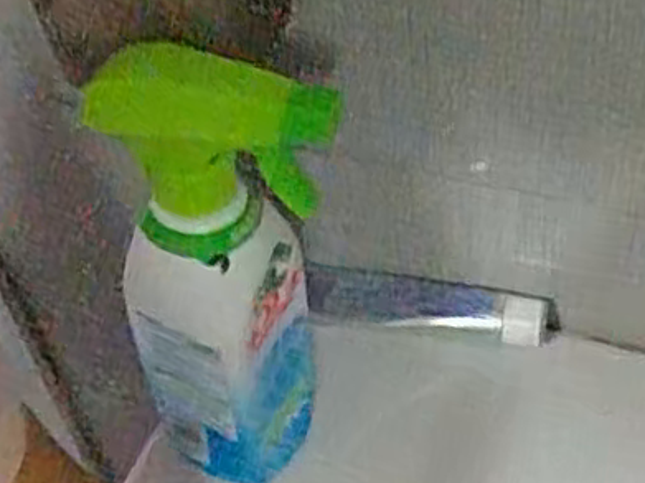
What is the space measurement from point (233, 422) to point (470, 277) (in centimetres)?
16.5

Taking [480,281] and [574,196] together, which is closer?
[574,196]

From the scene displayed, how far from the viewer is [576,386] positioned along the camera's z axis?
1.779ft

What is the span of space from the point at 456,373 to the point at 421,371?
0.71 inches

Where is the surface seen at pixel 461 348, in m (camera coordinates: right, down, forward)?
(0.072, 0.056, 0.552)

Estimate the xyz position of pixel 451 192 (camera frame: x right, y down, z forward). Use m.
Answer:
(0.064, -0.025, 0.526)

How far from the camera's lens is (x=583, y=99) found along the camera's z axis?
452mm

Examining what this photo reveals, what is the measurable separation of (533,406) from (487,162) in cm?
13.3

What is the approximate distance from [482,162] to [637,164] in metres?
0.072

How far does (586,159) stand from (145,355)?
0.216 m

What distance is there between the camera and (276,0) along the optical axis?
0.476 meters

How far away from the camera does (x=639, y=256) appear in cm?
51.4

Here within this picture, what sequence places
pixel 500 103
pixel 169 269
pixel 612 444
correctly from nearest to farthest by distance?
pixel 169 269 < pixel 500 103 < pixel 612 444

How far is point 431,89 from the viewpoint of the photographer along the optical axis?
47.6 cm

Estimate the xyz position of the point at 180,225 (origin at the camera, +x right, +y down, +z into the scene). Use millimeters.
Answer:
(-54, -6, 404)

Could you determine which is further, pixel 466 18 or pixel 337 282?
pixel 337 282

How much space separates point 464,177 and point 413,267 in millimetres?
76

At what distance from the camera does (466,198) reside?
20.69 inches

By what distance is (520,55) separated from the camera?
437 millimetres

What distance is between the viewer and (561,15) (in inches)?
16.07

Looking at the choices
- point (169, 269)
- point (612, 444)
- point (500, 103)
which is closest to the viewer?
point (169, 269)

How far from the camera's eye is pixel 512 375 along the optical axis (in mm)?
547

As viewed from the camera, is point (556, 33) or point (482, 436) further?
point (482, 436)
